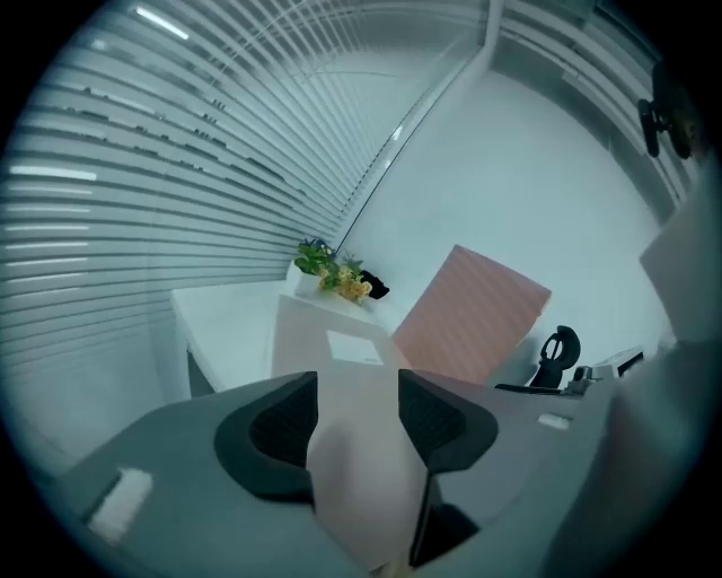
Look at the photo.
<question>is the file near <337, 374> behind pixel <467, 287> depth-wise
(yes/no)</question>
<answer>no</answer>
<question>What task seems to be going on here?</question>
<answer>The gripper seems to be handling a pale, box-like object near a white table.</answer>
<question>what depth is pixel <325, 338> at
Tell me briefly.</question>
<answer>Pixel <325, 338> appears at a camera distance of 9.2 in.</answer>
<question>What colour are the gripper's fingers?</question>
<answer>Black</answer>
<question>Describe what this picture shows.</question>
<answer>A gripper with two black fingers is in front of a pale box-like object and a pink one, with a white table, a small potted plant with flowers and window blinds behind them.</answer>
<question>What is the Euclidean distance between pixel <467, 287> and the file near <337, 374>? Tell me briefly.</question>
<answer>A string stretched from pixel <467, 287> to the file near <337, 374> would measure 12.4 in.</answer>
